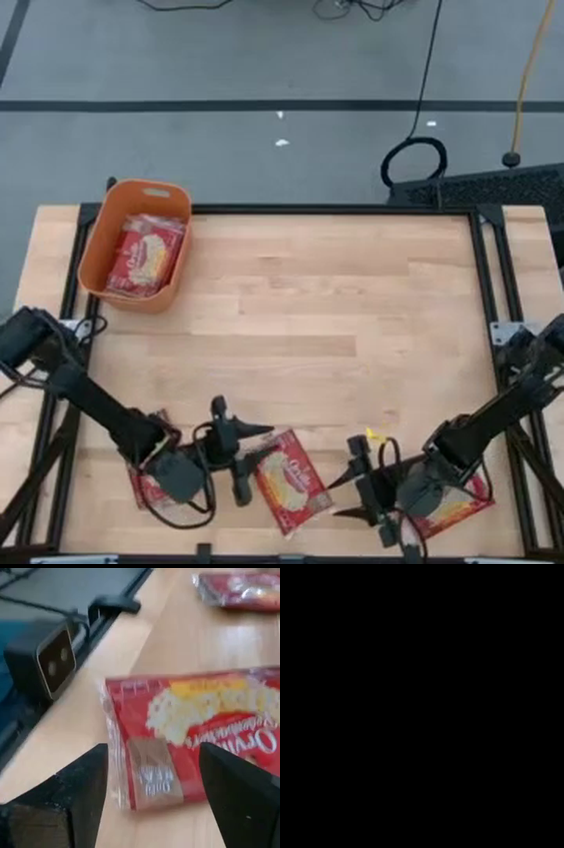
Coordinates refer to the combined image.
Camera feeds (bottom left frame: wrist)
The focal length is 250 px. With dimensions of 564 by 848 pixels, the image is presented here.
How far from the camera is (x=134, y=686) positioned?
0.631 feet

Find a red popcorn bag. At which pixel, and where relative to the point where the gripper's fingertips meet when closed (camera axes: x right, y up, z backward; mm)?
[225,732], offset (51, 3, -60)

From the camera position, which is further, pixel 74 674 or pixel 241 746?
pixel 74 674

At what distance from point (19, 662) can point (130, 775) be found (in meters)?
0.100

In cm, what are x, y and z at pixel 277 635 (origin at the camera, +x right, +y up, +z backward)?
(15.5, 8.1, -28.8)

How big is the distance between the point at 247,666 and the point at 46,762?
198mm

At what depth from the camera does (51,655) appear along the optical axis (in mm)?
170

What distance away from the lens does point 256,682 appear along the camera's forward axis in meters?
0.206

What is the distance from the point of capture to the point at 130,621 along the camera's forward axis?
0.284 metres

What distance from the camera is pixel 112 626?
0.897 ft

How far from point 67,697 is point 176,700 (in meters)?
0.084

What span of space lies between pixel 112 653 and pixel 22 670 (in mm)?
97

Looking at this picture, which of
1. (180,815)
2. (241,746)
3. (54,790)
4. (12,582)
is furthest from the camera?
(12,582)

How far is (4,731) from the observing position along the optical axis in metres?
0.171

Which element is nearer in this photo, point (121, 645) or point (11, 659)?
point (11, 659)

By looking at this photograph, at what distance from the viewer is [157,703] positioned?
18.2 cm

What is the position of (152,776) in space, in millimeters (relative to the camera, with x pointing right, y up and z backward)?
(7, -39, -144)

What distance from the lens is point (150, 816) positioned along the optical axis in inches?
5.54
